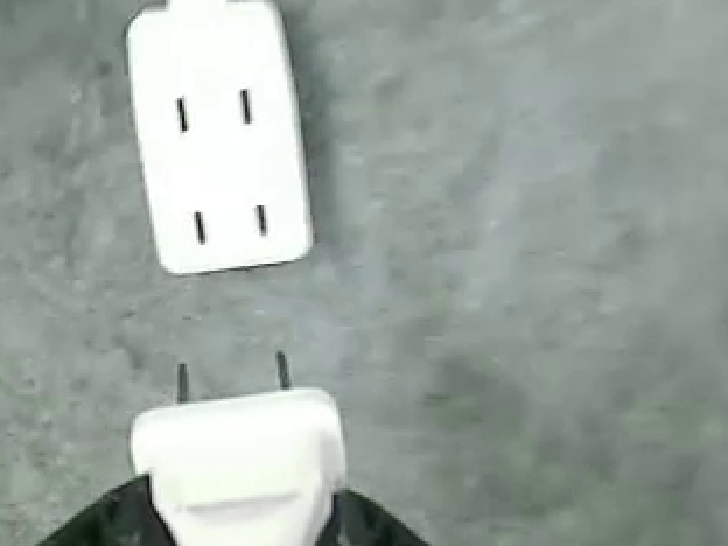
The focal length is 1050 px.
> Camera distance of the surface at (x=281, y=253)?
around 20.3 centimeters
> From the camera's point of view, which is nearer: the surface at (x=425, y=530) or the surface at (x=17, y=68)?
the surface at (x=17, y=68)
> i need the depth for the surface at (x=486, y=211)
around 22.7 centimeters
